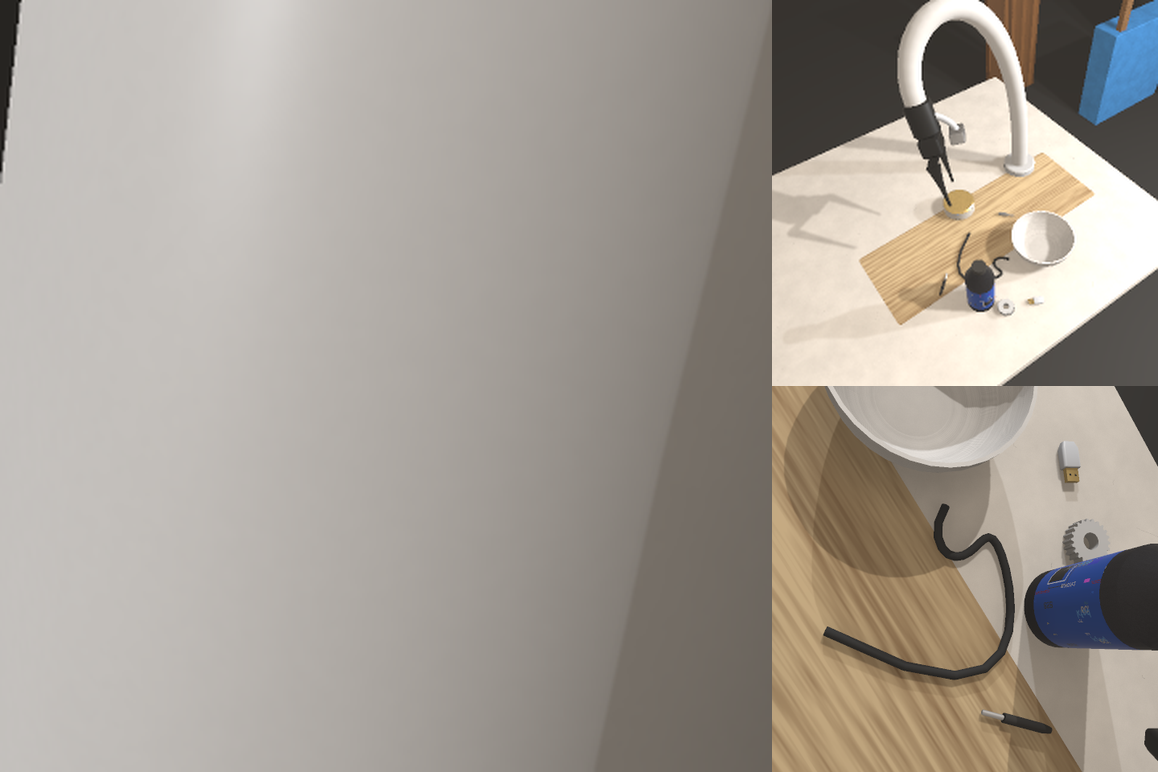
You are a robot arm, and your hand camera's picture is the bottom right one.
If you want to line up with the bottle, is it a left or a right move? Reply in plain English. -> Right, that's it.
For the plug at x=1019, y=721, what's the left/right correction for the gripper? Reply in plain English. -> From here, 52 mm right.
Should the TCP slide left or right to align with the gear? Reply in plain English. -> Right!
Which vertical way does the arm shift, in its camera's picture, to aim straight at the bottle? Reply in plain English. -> Up in the wrist-cam view.
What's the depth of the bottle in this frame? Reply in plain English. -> Roughly 250 mm from the viewpoint.
